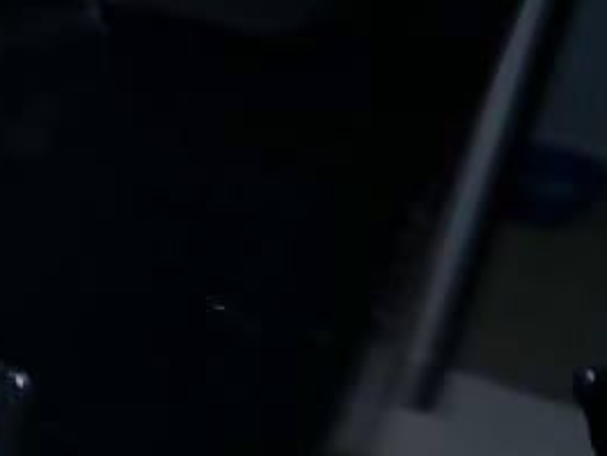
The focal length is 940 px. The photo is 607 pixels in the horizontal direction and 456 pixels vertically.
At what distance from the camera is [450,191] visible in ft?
0.860

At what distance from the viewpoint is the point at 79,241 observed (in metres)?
0.217

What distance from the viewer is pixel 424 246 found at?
235 millimetres

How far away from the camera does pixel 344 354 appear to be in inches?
7.62

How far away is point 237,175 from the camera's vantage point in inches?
9.96

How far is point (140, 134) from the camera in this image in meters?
0.266

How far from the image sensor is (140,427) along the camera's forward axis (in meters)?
0.167

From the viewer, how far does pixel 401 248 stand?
0.231 meters

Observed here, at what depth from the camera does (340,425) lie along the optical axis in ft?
0.581
